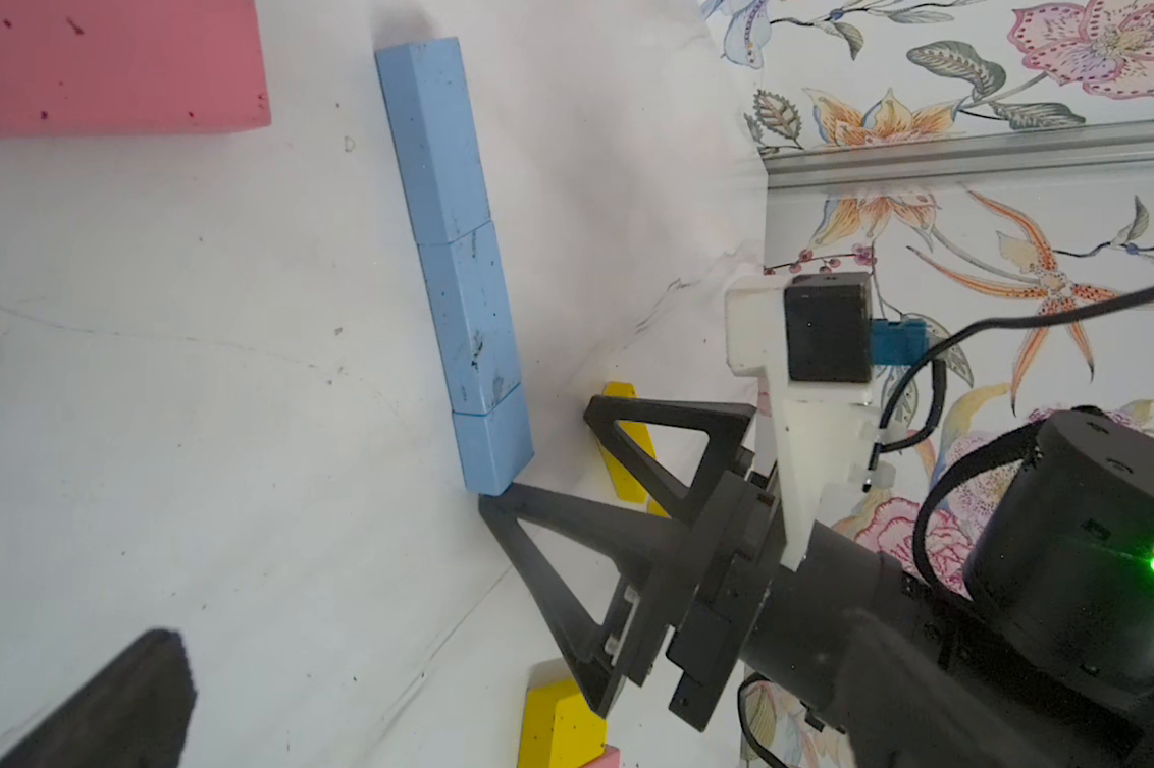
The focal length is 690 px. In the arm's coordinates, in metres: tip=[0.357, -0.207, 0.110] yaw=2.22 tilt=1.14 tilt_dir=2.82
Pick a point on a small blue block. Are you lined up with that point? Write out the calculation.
Small blue block: at (458, 266)
Where the gripper would land if it went straight down: (109, 559)
Offset right in the picture ≈ 0.102 m
Offset up in the picture ≈ 0.065 m
Picture right, in the arm's axes = (cos(yaw), sin(yaw)) = (cos(2.22), sin(2.22)) = (-0.605, 0.797)
Picture up, in the arm's axes = (-sin(yaw), cos(yaw)) = (-0.797, -0.605)
Move = offset right × picture right + offset up × picture up = 0.102 × (-0.605, 0.797) + 0.065 × (-0.797, -0.605) = (-0.114, 0.042) m
Goal = tip + move = (0.357, -0.207) + (-0.114, 0.042) = (0.243, -0.165) m
Distance to move = √((-0.114)² + 0.042²) = 0.121 m
Lined up (within 0.02 m)? 0.121 ≥ 0.02, so no
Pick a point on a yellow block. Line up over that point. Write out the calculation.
Yellow block: at (560, 720)
Where the gripper would land if it went straight down: (109, 559)
Offset right in the picture ≈ 0.184 m
Offset up in the picture ≈ -0.108 m
Picture right, in the arm's axes = (cos(yaw), sin(yaw)) = (cos(2.22), sin(2.22)) = (-0.605, 0.797)
Picture up, in the arm's axes = (-sin(yaw), cos(yaw)) = (-0.797, -0.605)
Move = offset right × picture right + offset up × picture up = 0.184 × (-0.605, 0.797) + (-0.108) × (-0.797, -0.605) = (-0.025, 0.212) m
Goal = tip + move = (0.357, -0.207) + (-0.025, 0.212) = (0.332, 0.005) m
Distance to move = √((-0.025)² + 0.212²) = 0.213 m
Lined up before moving (within 0.02 m)? 0.213 ≥ 0.02, so no
